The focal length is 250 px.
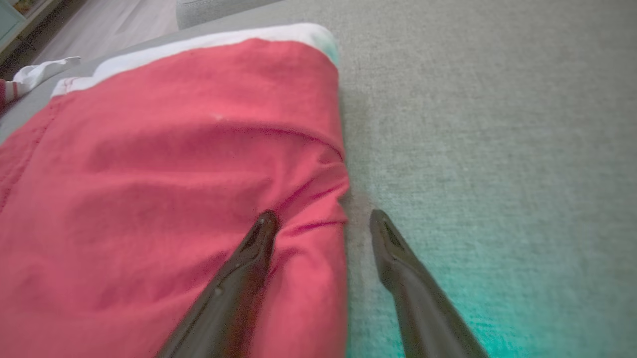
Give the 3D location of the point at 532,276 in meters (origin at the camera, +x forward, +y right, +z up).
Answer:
(0.081, 0.073, -0.026)

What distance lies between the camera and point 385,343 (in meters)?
0.082

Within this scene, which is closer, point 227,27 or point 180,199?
point 180,199

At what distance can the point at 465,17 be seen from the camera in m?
0.145

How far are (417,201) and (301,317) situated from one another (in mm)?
63

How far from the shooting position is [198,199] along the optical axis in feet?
0.300

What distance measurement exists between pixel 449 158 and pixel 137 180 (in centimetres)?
12.4

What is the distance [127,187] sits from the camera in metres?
0.088

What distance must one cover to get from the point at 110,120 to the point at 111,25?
2.006 meters

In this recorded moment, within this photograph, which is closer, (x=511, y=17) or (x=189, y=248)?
(x=189, y=248)

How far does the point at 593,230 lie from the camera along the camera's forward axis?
0.082m

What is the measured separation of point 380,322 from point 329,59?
105 millimetres

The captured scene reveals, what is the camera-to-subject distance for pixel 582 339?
71 mm

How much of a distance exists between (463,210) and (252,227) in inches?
3.21

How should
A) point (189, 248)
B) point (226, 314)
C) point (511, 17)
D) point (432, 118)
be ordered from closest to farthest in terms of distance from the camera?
point (226, 314) < point (189, 248) < point (432, 118) < point (511, 17)

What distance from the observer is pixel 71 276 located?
0.081 meters

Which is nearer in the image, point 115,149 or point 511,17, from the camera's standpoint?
point 115,149

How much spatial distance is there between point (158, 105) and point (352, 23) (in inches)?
5.52

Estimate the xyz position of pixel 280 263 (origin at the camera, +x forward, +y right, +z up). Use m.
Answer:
(0.089, -0.014, -0.023)

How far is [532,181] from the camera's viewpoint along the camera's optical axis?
0.307ft

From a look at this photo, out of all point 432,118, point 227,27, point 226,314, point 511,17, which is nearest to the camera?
point 226,314

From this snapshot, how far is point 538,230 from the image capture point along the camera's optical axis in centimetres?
8.6

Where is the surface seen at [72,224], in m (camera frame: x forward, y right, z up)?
(0.083, -0.087, -0.009)
